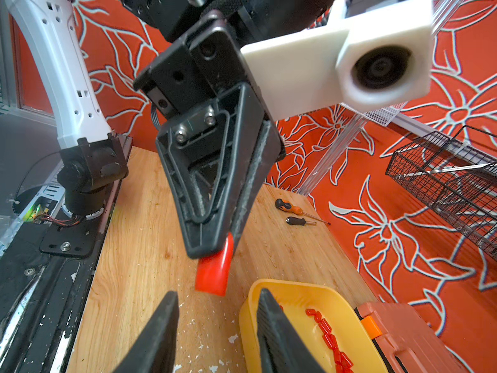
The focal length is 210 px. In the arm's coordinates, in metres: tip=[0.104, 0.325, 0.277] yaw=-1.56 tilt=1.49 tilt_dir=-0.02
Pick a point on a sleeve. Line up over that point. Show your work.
Sleeve: pixel (211, 273)
Going straight down, the gripper lands: below the image
Gap right in the image: about -0.014 m
Gap up in the image: about -0.006 m, ignoring height (the point only appears above the landing spot because of the viewpoint)
Image right, in the arm's axes = (cos(yaw), sin(yaw)) = (cos(-1.56), sin(-1.56)) = (0.011, -1.000)
Image up, in the arm's axes = (-sin(yaw), cos(yaw)) = (1.000, 0.011)
Move = gap right * image right + gap up * image up = -0.014 * (0.011, -1.000) + (-0.006) * (1.000, 0.011) = (-0.006, 0.014) m
Target = tip + move = (0.104, 0.325) + (-0.006, 0.014) = (0.098, 0.339) m
Length of the move = sqrt((-0.006)^2 + 0.014^2) = 0.015 m
Lined up before the move (within 0.02 m)? 0.015 < 0.02, so yes
